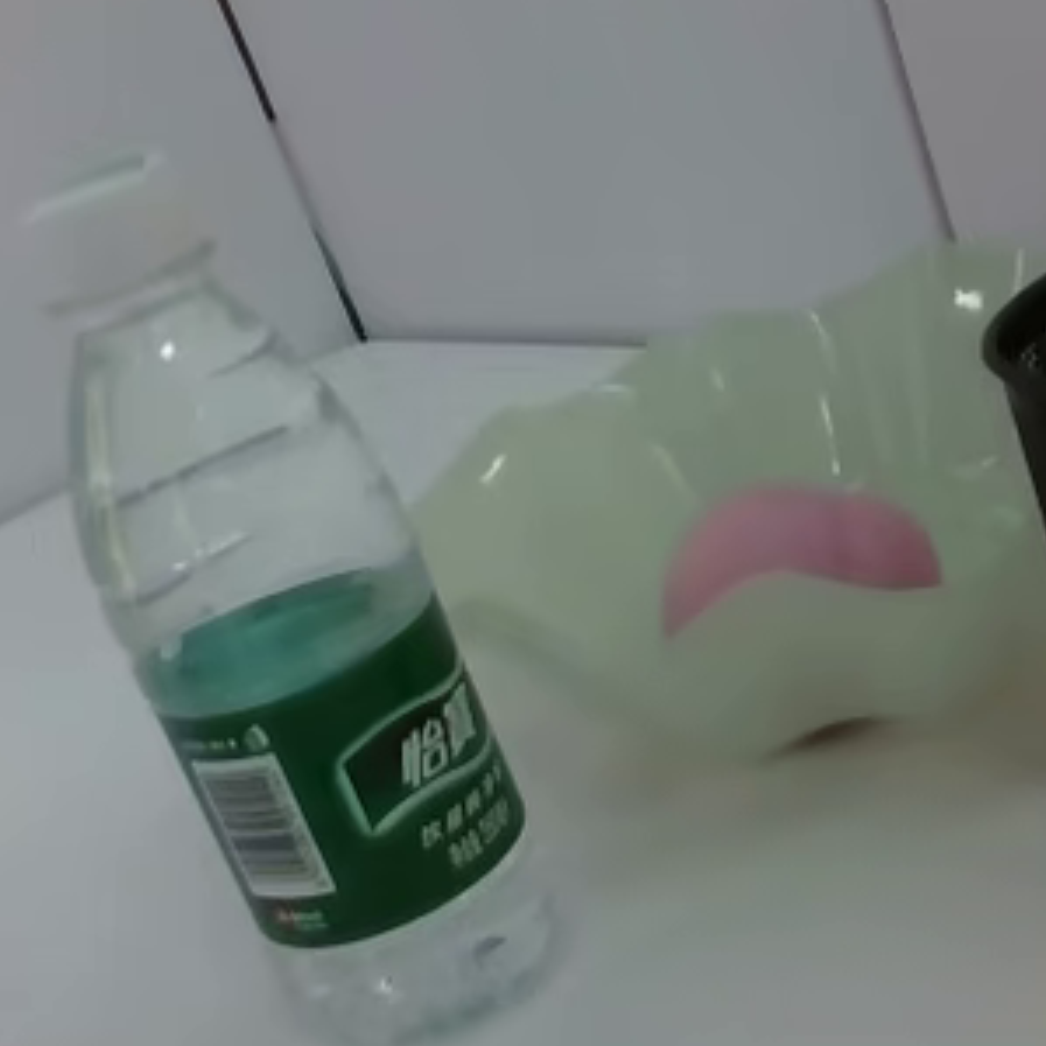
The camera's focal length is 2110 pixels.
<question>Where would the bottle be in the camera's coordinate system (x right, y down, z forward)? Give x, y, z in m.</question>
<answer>(-0.068, 0.006, 0.390)</answer>
